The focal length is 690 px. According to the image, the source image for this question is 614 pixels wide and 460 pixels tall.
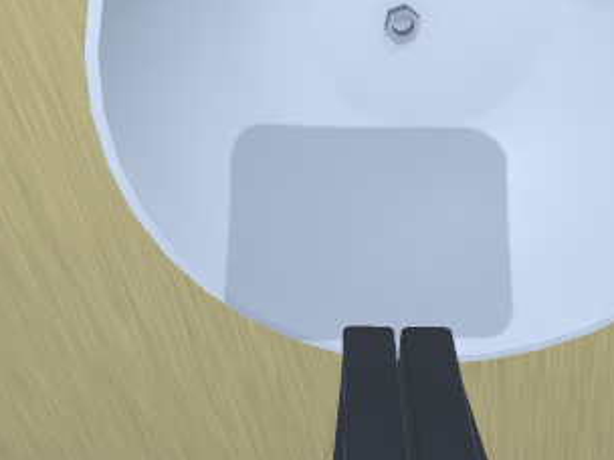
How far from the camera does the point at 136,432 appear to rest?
33.7cm

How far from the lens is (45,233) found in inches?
10.42

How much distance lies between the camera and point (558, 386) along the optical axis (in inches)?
12.37

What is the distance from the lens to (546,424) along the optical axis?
0.331 m

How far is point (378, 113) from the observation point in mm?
226

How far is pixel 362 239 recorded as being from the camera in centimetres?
23.1

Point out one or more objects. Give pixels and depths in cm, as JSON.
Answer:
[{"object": "nut", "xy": [402, 33], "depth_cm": 20.5}]
